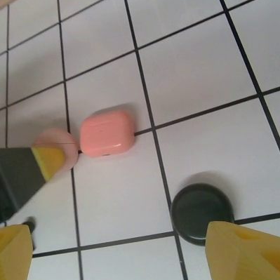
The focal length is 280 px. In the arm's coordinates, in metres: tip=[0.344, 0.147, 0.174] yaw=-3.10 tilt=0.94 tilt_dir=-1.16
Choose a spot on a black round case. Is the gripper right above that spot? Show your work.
Black round case: pixel (202, 213)
Where the gripper would land: (207, 243)
Error right in the picture ≈ 0.002 m
Error up in the picture ≈ 0.022 m
Picture right, in the arm's axes = (cos(yaw), sin(yaw)) = (cos(-3.10), sin(-3.10)) = (-0.999, -0.042)
Picture up, in the arm's axes = (-sin(yaw), cos(yaw)) = (0.042, -0.999)
Move = error right × picture right + error up × picture up = 0.002 × (-0.999, -0.042) + 0.022 × (0.042, -0.999) = (-0.001, -0.022) m
Target = tip + move = (0.344, 0.147) + (-0.001, -0.022) = (0.343, 0.125) m
Distance to move = √((-0.001)² + (-0.022)²) = 0.022 m
Lined up (within 0.02 m)? 0.022 ≥ 0.02, so no
